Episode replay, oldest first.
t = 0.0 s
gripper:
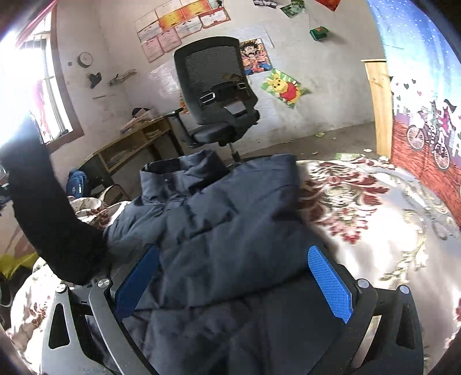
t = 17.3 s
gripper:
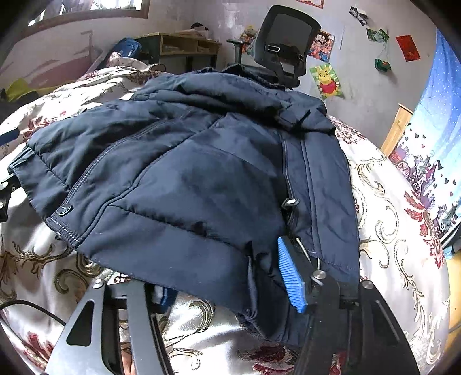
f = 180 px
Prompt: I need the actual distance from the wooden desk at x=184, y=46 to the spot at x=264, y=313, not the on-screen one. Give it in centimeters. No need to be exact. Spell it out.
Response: one hundred fifty-two centimetres

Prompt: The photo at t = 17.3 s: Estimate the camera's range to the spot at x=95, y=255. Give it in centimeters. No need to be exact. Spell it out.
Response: seven centimetres

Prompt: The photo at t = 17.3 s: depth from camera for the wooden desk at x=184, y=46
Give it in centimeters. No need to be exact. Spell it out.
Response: ninety-five centimetres

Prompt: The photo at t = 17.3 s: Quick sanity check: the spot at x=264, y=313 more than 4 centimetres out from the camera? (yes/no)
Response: yes

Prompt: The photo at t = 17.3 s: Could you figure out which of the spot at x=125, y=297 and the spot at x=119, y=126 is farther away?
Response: the spot at x=119, y=126

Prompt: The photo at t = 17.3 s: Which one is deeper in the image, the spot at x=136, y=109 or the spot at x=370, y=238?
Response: the spot at x=136, y=109

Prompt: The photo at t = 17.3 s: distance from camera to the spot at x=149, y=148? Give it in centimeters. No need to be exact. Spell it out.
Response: fourteen centimetres

